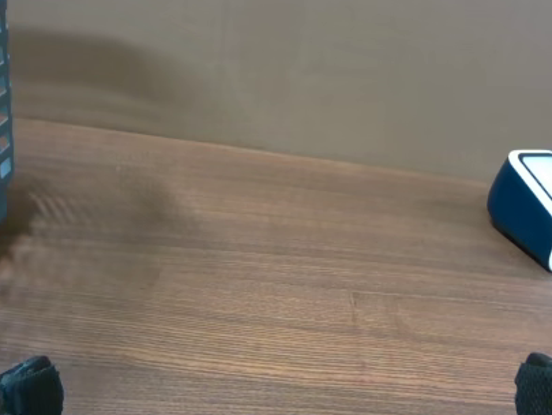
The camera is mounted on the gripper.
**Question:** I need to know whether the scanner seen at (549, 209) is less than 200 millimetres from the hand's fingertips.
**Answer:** no

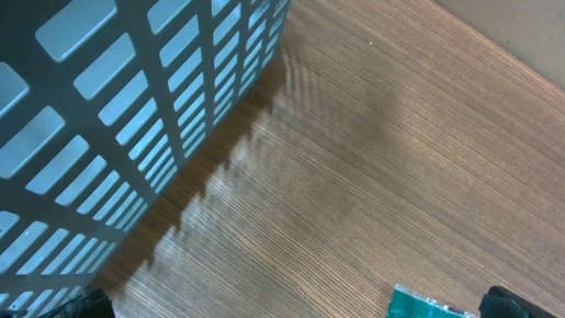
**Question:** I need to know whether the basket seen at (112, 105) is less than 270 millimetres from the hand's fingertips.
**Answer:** yes

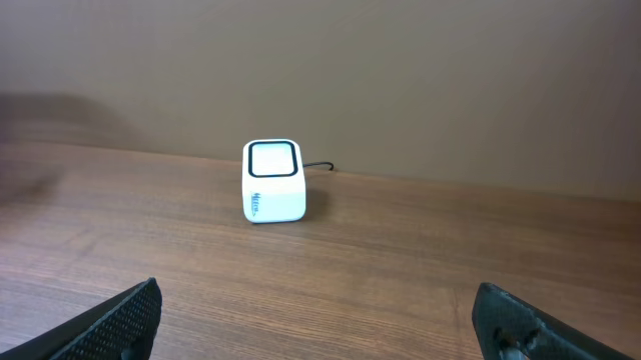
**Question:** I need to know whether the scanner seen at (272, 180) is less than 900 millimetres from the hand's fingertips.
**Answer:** yes

